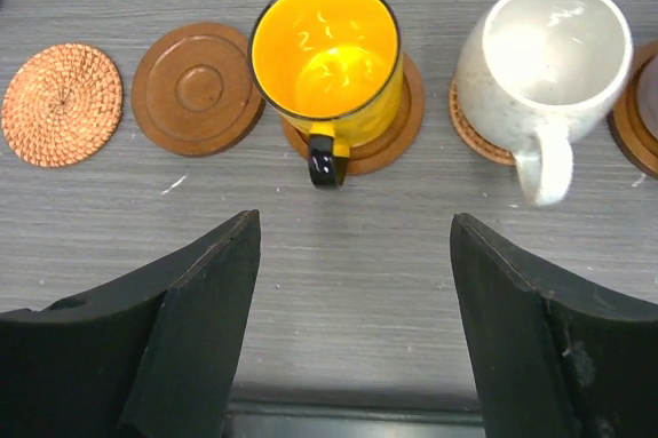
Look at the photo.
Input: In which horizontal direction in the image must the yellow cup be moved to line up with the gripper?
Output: right
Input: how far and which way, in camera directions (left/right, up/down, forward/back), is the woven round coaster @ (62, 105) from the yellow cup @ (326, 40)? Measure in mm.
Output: left by 221; down by 40; forward by 44
